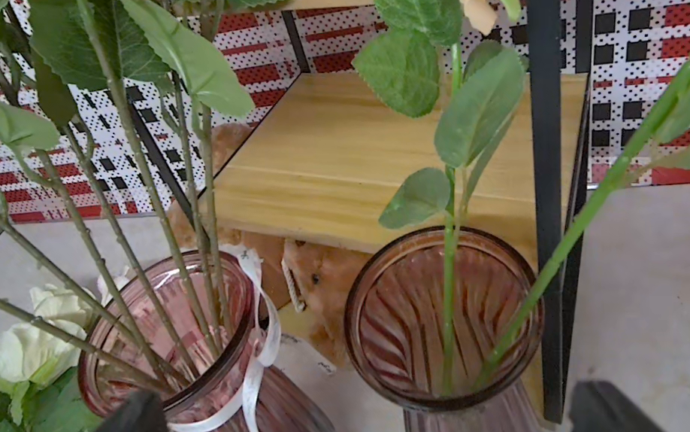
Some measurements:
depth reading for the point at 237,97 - 223 millimetres
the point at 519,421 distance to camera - 288 millimetres
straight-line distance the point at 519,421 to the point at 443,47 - 196 millimetres
